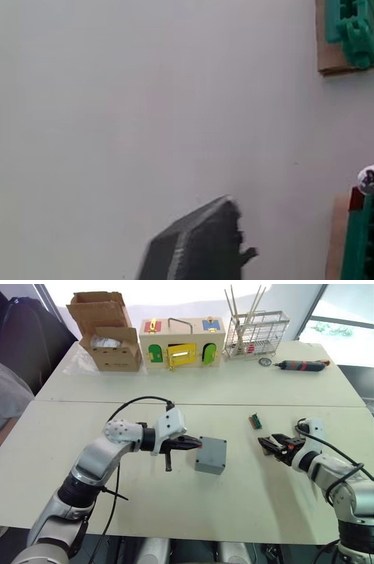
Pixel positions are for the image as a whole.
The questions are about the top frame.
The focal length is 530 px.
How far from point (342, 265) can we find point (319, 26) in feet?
0.22

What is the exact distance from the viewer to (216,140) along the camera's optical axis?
0.474ft

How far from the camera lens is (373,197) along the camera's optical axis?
101 mm

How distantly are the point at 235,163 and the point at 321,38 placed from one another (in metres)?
0.04

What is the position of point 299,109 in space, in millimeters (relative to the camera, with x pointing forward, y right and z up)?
(134, 29, 8)

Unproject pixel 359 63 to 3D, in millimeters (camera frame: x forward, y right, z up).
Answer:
(131, 43, 20)

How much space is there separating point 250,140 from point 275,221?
24 mm

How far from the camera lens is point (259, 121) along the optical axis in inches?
5.45

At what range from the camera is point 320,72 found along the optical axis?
136mm

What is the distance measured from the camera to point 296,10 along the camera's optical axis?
0.488 ft

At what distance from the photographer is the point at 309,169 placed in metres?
0.12

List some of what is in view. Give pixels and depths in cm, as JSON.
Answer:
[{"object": "green screw strip", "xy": [370, 279], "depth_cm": 9.7}]

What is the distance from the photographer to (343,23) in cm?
12.4

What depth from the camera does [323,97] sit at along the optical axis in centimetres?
13.2
